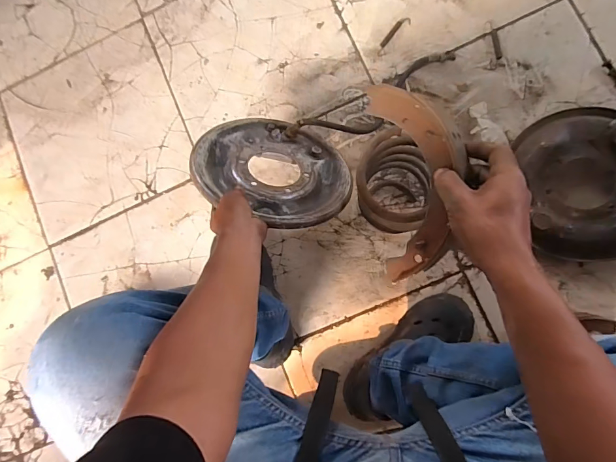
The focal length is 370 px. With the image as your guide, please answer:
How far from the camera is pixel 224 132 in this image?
667 millimetres

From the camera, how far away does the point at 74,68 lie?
858 mm

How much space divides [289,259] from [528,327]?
0.52 meters

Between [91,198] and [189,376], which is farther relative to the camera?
[91,198]

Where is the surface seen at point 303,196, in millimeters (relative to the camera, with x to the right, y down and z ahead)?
(-8, -57, 619)

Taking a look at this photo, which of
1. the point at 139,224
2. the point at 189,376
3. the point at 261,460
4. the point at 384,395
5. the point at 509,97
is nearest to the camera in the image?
the point at 189,376

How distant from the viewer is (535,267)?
306mm

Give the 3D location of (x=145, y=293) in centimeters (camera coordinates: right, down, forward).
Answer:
(-19.1, 7.3, 43.7)

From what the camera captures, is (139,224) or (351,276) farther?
(139,224)

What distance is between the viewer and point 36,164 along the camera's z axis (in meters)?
0.87

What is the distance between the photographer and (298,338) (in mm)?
753

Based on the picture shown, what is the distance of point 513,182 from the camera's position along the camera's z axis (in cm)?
33.4

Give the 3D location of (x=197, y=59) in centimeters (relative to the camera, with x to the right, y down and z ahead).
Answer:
(-24.5, -38.2, 82.0)

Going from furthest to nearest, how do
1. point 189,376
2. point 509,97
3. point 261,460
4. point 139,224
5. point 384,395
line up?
point 139,224
point 509,97
point 384,395
point 261,460
point 189,376

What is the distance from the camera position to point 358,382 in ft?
2.19

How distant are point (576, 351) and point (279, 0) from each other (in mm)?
819

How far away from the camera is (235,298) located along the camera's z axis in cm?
37.2

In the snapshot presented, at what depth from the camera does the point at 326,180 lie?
67.0cm

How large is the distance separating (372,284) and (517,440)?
390mm

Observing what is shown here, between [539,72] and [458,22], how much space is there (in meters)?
0.18

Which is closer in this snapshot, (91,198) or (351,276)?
(351,276)

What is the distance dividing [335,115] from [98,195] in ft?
1.85

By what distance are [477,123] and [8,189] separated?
1059 mm
